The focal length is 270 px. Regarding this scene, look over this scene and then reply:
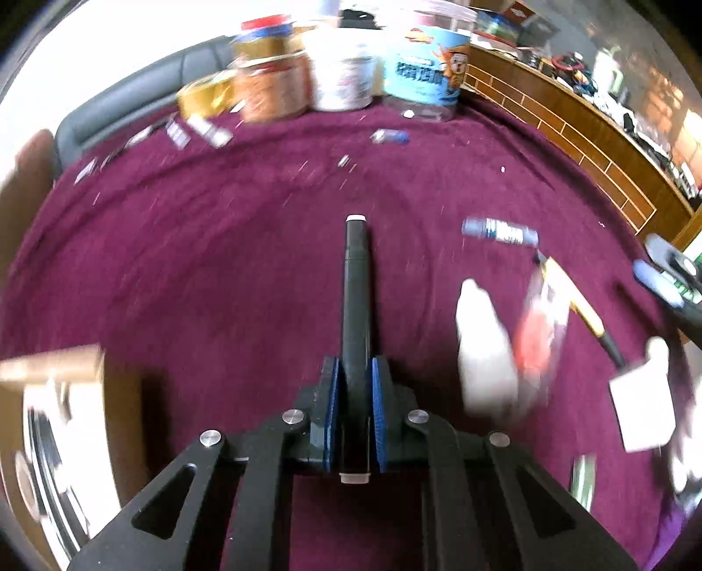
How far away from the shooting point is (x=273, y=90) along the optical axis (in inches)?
8.64

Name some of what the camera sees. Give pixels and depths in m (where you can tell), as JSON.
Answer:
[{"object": "purple cloth", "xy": [220, 264], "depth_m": 0.159}, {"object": "cardboard box", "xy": [66, 417]}, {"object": "big clear jar", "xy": [428, 66]}, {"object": "black marker", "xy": [356, 299], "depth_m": 0.139}]

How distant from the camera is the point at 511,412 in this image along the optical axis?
4.76 inches

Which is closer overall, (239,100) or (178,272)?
(178,272)

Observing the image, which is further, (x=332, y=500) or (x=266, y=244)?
(x=266, y=244)

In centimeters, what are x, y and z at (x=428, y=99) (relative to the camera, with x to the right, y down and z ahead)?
(8.8, -23.1, 24.5)

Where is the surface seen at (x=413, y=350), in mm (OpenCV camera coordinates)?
(32, 28, 138)

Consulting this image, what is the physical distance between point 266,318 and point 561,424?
7.50 inches

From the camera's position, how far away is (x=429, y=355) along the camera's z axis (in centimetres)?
13.7

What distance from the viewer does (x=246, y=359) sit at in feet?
0.430

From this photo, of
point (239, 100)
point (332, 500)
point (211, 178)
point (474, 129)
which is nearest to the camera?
point (332, 500)

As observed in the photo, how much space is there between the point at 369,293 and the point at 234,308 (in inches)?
3.04

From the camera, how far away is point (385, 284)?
15.7 cm

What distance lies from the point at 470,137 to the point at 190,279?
322 millimetres

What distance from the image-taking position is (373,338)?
5.53 inches

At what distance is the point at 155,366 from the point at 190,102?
1.214 ft

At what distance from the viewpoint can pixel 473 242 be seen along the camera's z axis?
6.97 inches

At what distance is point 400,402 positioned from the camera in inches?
3.34
